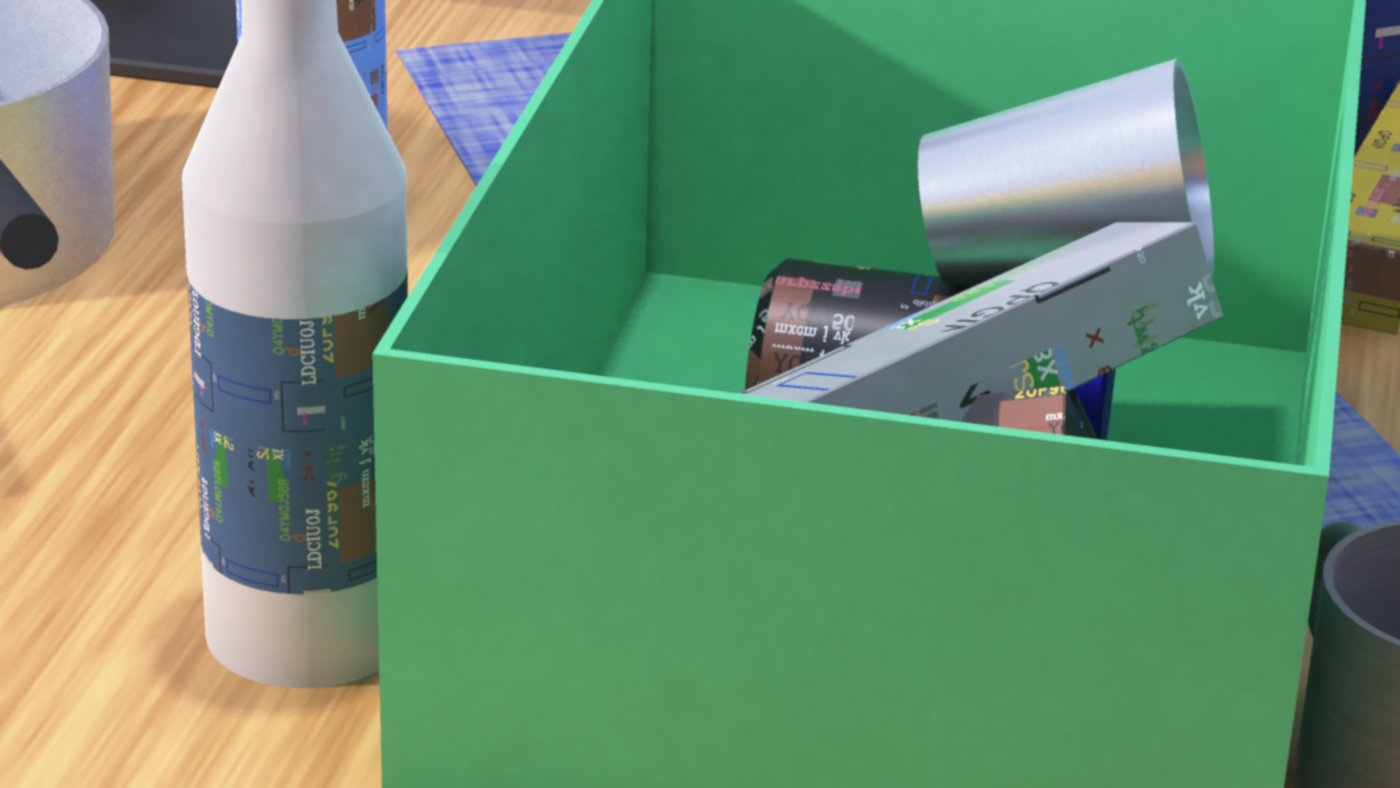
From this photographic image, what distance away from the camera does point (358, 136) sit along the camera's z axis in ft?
3.595

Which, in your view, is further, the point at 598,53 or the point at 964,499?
the point at 598,53

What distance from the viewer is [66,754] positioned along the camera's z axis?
1.138 metres

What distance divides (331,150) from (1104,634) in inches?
11.80

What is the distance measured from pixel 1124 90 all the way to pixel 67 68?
52.9cm

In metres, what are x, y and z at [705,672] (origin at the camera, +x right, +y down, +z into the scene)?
(0.002, 0.091, 1.072)

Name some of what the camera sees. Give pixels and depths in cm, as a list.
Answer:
- box (1023, 327): 111.6 cm

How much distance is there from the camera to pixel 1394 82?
5.212ft

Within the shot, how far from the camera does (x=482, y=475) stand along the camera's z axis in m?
1.053

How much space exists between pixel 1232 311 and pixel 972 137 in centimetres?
21.5

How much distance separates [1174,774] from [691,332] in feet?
1.370

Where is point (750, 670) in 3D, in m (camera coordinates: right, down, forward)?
(0.016, 0.090, 1.068)

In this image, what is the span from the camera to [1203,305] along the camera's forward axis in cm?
115.3

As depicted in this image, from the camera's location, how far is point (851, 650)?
1056mm

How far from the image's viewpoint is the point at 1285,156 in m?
1.371

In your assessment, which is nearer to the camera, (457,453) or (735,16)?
(457,453)

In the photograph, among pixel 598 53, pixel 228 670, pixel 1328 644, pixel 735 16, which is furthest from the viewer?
pixel 735 16

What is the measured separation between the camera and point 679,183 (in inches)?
56.51
